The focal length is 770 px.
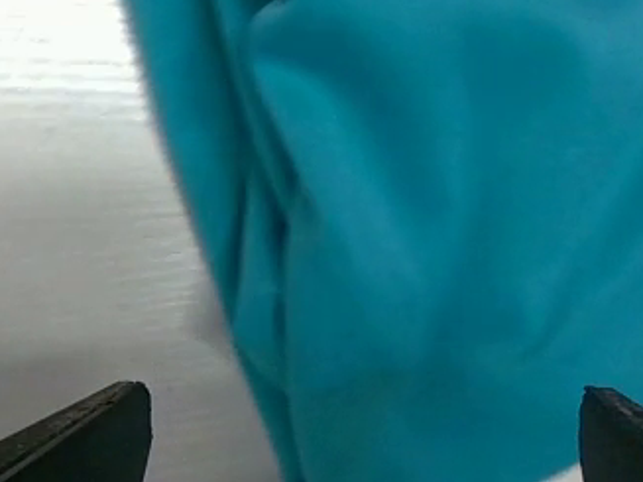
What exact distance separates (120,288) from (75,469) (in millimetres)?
93

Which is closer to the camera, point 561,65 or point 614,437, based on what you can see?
point 614,437

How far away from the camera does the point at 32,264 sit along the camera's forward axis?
0.653ft

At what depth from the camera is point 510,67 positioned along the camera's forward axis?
0.197m

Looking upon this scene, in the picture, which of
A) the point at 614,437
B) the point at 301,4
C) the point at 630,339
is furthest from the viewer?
the point at 630,339

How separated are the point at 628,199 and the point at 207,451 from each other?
0.141 metres

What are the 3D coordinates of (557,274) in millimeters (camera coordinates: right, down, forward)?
(66, 9, 212)

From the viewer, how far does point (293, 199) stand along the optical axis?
19.2cm

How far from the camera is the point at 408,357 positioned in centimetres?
20.2

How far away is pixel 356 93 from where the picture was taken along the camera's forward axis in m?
0.185

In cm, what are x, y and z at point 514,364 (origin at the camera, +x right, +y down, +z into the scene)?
(5.5, 3.5, 21.4)

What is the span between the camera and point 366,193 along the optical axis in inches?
7.43

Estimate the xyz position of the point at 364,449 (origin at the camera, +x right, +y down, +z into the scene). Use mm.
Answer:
(12, 59, 213)

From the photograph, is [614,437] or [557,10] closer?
[614,437]

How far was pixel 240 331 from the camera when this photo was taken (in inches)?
8.08

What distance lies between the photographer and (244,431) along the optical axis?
223 millimetres

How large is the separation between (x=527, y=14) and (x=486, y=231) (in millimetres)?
55

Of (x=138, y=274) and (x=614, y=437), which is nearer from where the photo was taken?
(x=614, y=437)

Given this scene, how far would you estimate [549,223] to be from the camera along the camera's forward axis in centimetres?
21.0

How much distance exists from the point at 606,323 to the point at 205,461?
0.125m

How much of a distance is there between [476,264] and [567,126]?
45 mm

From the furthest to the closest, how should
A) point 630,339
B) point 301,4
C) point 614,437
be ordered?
point 630,339
point 301,4
point 614,437

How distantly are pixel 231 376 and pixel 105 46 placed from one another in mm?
92
